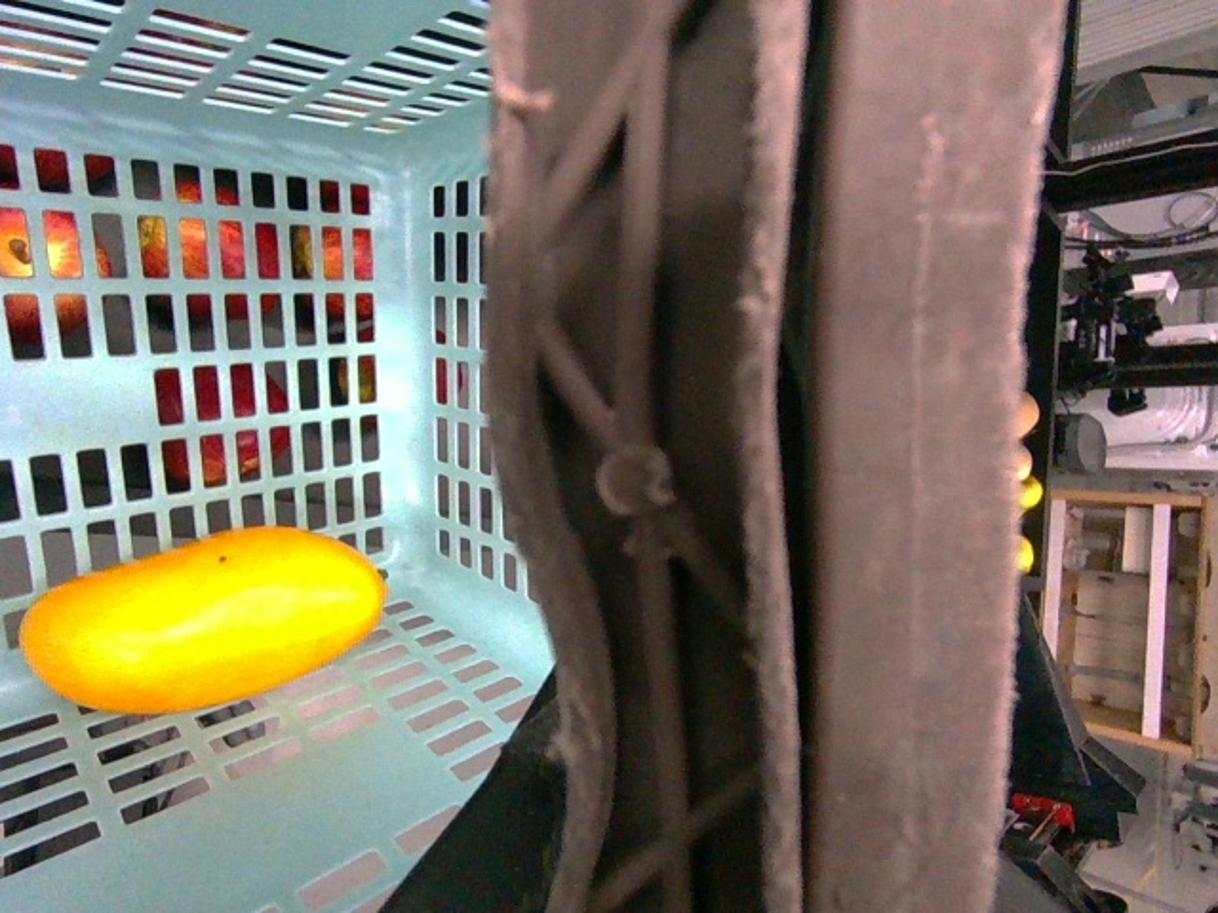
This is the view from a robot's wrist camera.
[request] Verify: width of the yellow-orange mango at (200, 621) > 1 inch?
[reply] Yes
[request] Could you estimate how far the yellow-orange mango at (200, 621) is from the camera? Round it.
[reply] Around 25 centimetres.
